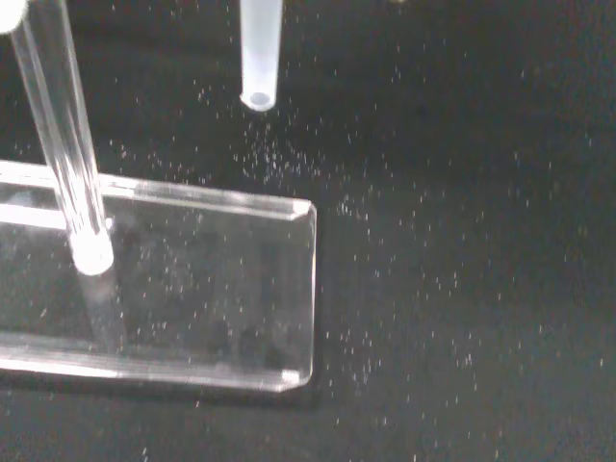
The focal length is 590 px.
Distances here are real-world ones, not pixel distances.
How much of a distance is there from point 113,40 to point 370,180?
0.585 feet

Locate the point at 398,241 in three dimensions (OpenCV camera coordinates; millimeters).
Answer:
(46, 5, 307)

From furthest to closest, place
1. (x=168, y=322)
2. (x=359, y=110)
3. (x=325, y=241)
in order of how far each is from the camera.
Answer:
1. (x=359, y=110)
2. (x=325, y=241)
3. (x=168, y=322)

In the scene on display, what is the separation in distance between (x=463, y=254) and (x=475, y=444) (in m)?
0.098

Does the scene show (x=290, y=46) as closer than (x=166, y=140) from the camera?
No

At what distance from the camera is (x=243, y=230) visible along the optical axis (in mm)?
291

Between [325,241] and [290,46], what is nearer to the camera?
[325,241]

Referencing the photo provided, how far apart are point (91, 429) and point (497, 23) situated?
0.383 m

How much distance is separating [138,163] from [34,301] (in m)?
0.091

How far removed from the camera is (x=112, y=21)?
1.211 feet

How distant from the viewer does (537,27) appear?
44.5 centimetres

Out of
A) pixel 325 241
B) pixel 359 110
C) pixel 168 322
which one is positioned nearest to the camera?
pixel 168 322

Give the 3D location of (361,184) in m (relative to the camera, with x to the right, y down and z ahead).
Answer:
(0.028, -0.026, 0.326)

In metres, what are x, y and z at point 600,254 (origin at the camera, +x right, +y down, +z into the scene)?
(0.159, 0.012, 0.326)

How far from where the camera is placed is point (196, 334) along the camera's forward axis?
256 mm

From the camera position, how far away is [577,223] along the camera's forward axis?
13.24 inches

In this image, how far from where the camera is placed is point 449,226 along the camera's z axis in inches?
12.55

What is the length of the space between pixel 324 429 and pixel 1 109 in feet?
0.769

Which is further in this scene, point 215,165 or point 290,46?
point 290,46

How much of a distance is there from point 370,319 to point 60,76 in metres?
0.168

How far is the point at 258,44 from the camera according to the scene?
0.590 feet

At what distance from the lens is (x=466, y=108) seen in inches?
14.88

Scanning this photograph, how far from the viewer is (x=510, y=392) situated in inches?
10.56
